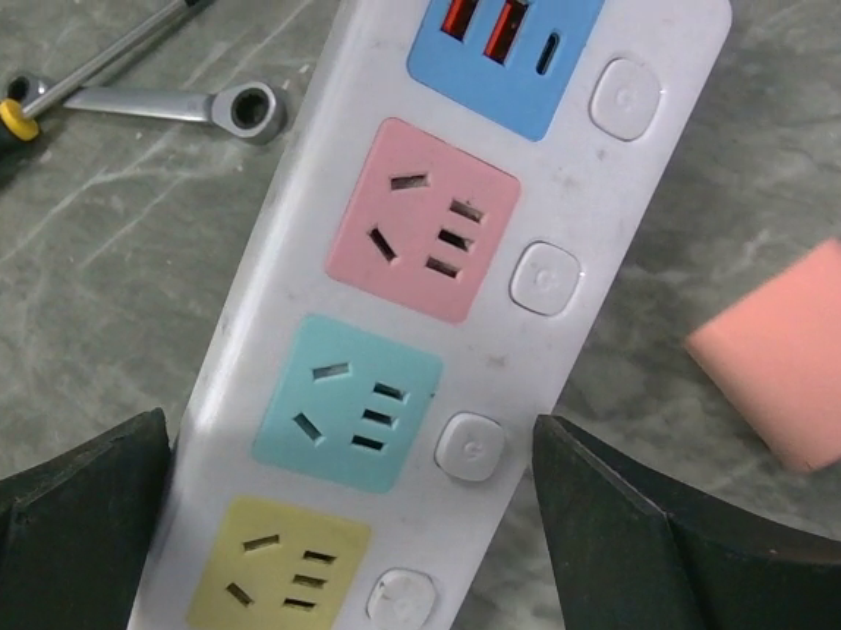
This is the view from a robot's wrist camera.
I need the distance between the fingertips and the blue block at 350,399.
Approx. 1.6 centimeters.
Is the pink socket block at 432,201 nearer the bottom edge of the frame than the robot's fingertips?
No.
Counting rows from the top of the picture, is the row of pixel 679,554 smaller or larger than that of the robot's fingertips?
Larger.
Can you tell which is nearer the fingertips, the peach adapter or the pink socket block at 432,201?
The pink socket block.
